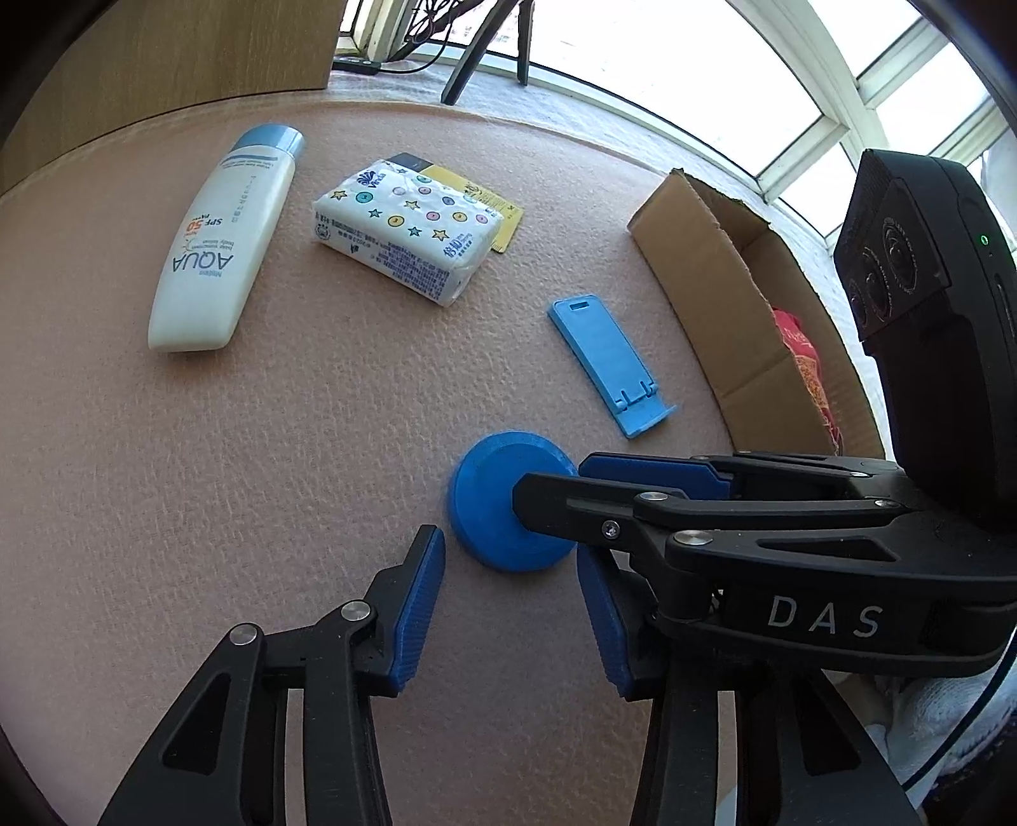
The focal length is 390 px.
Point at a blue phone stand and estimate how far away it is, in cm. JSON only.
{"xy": [611, 363], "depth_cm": 18.4}
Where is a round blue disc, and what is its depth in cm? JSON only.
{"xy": [490, 509], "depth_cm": 12.4}
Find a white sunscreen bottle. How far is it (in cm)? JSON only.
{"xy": [216, 242], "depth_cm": 10.4}
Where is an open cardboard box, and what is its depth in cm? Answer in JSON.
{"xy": [719, 274], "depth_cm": 19.5}
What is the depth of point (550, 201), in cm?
23.3
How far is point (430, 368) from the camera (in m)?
0.149
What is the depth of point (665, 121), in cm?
49.3
